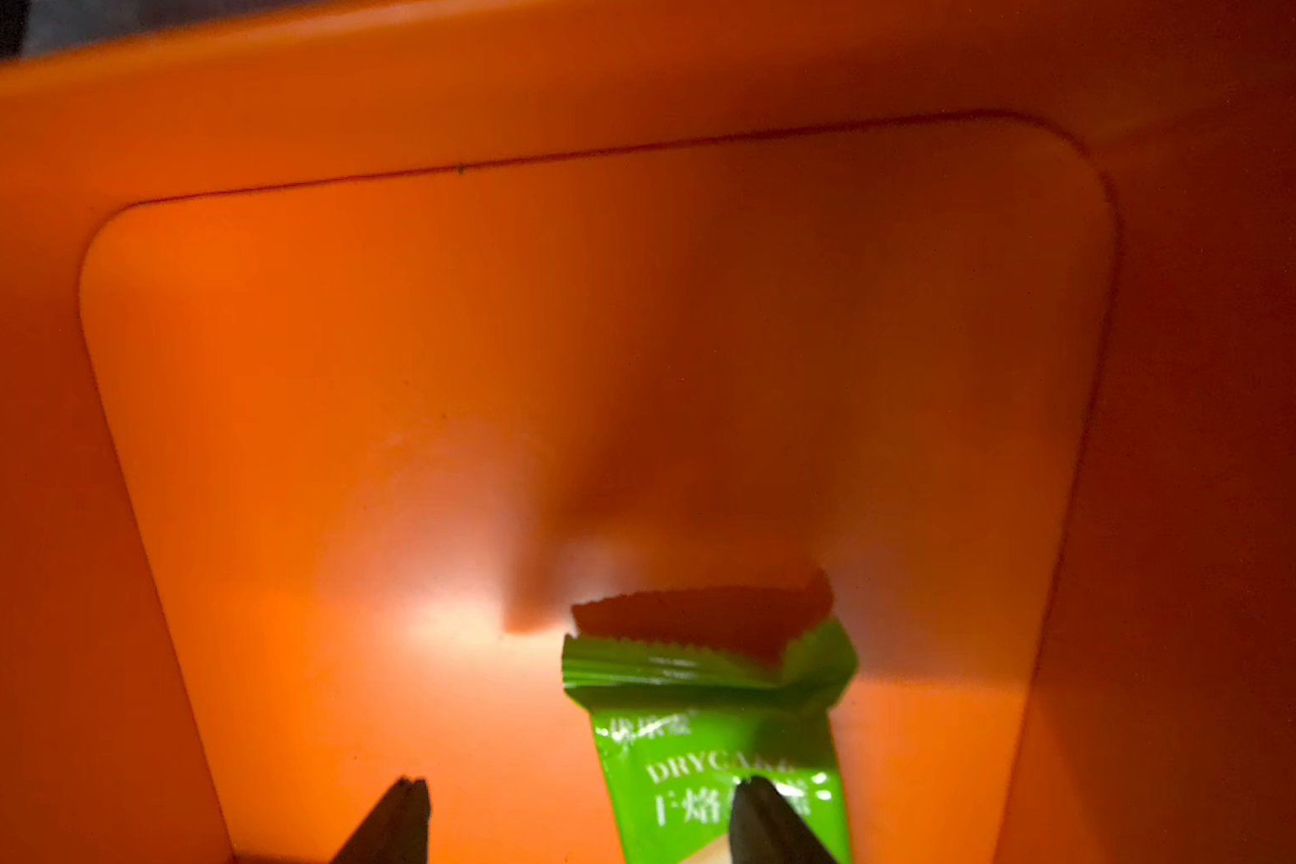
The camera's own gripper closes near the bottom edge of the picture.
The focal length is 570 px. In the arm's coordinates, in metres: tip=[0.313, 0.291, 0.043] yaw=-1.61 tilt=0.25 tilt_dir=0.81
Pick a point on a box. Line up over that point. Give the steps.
Box: at (387, 392)
Where the gripper would land: (592, 744)
Error right in the picture ≈ -0.042 m
Error up in the picture ≈ 0.061 m
Picture right, in the arm's axes = (cos(yaw), sin(yaw)) = (cos(-1.61), sin(-1.61)) = (-0.039, -0.999)
Picture up, in the arm's axes = (-sin(yaw), cos(yaw)) = (0.999, -0.039)
Move = error right * picture right + error up * picture up = -0.042 * (-0.039, -0.999) + 0.061 * (0.999, -0.039) = (0.063, 0.040) m
Goal = tip + move = (0.313, 0.291) + (0.063, 0.040) = (0.376, 0.331) m
Distance to move = sqrt(0.063^2 + 0.040^2) = 0.075 m
Lined up before moving (within 0.02 m)? 0.075 >= 0.02, so no
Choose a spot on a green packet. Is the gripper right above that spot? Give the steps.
Green packet: at (702, 758)
Where the gripper would land: (592, 744)
Error right in the picture ≈ 0.021 m
Error up in the picture ≈ 0.000 m
Picture right, in the arm's axes = (cos(yaw), sin(yaw)) = (cos(-1.61), sin(-1.61)) = (-0.039, -0.999)
Picture up, in the arm's axes = (-sin(yaw), cos(yaw)) = (0.999, -0.039)
Move = error right * picture right + error up * picture up = 0.021 * (-0.039, -0.999) + 0.000 * (0.999, -0.039) = (-0.001, -0.021) m
Goal = tip + move = (0.313, 0.291) + (-0.001, -0.021) = (0.312, 0.270) m
Distance to move = sqrt((-0.001)^2 + (-0.021)^2) = 0.021 m
Lined up (within 0.02 m)? 0.021 >= 0.02, so no
